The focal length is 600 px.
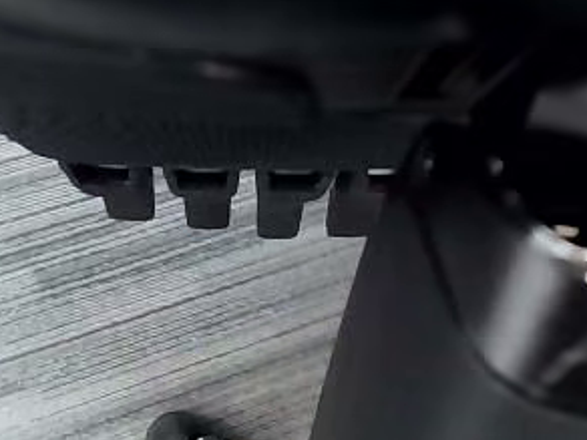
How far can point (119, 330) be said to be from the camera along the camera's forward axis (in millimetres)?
574

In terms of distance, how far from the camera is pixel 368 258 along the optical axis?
0.220 ft

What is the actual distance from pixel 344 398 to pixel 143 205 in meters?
0.10

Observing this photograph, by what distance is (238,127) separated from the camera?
0.205 feet

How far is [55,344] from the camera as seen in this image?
0.56 m

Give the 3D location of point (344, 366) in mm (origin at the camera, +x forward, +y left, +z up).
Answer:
(66, -6, -16)

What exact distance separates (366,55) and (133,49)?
17 millimetres

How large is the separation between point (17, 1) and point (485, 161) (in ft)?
0.12

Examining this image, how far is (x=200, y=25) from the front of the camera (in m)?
0.04

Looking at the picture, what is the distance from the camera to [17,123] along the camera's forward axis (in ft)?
0.21

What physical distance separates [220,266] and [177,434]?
175 millimetres

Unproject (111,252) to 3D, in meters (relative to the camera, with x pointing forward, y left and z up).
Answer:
(0.597, 0.185, -0.033)

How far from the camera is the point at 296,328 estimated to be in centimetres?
60.6

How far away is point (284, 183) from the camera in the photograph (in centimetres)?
10.5

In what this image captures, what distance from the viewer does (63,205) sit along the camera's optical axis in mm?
604

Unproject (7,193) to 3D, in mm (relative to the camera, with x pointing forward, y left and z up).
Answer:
(598, 291, 26)

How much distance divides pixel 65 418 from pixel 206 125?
21.88 inches
